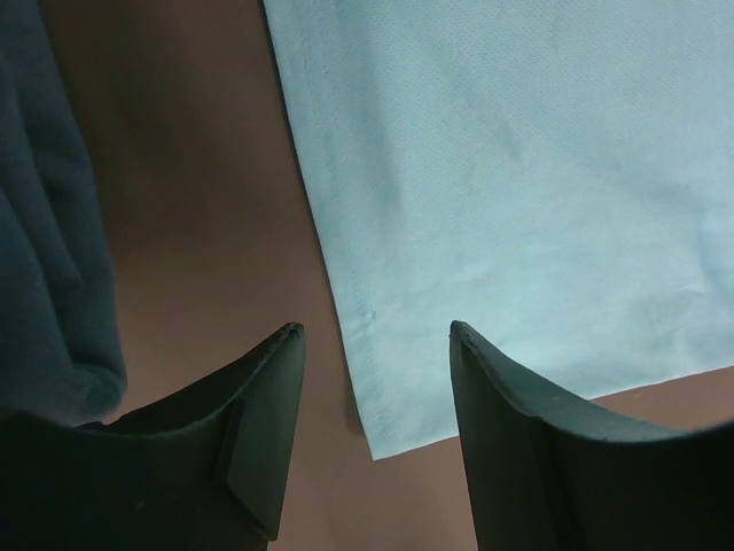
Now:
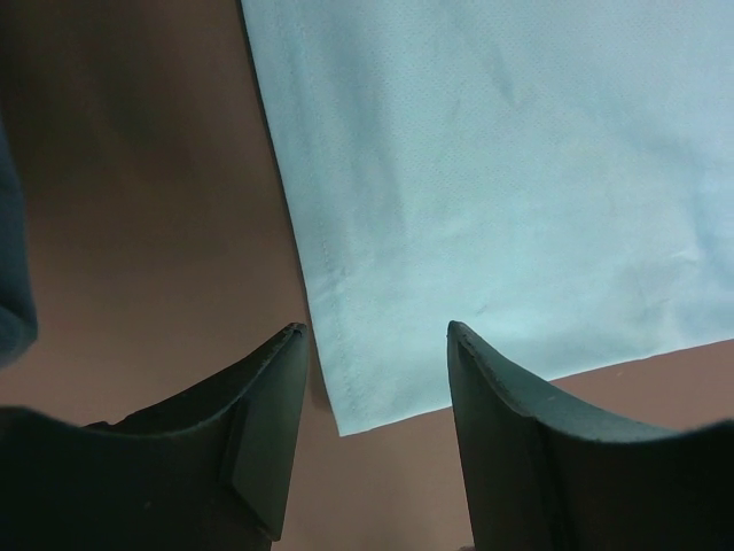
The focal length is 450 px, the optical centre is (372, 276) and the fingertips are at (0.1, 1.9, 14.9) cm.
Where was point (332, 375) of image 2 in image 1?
[364, 406]
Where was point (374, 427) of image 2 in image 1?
[403, 451]
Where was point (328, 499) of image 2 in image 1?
[363, 518]
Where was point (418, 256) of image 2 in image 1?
[440, 299]
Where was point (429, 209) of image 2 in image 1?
[449, 258]
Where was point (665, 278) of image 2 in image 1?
[674, 309]
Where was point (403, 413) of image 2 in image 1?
[429, 438]
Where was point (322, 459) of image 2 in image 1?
[357, 481]
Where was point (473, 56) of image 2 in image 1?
[484, 129]
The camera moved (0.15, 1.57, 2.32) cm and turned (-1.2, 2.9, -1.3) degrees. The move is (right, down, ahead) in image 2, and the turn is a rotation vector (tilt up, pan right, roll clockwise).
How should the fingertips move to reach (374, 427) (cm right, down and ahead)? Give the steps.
Same point in image 1: (403, 451)
Lens distortion: small, but the shift is too small to rely on once the turn is undone
Depth: about 22.4 cm
Right of the camera = (x - centre x) * depth / focal length = (374 - 372) * 22.4 / 450 = 0.1 cm
Down from the camera = (y - centre y) * depth / focal length = (427 - 276) * 22.4 / 450 = 7.5 cm
From the fingertips = (right, down, depth) - fingertips = (0.1, 7.5, 22.4) - (0.1, 1.9, 14.9) = (0.0, 5.6, 7.5) cm
Between the fingers? no
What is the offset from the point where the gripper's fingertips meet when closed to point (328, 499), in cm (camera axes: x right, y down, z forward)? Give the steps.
Same point in image 1: (363, 518)
Lens distortion: small
With the camera's turn undone = (363, 518) rotated by (1.2, -2.9, 1.3) degrees = (335, 506)
Disparity in x = 335 - 328 = 7 px, too small to triangulate
Depth: about 27.1 cm
Right of the camera: about -2.7 cm
Down from the camera: about 13.6 cm
From the fingertips = (right, down, depth) - fingertips = (-2.7, 13.6, 27.1) - (0.1, 1.9, 14.9) = (-2.8, 11.7, 12.2) cm
Between the fingers? no
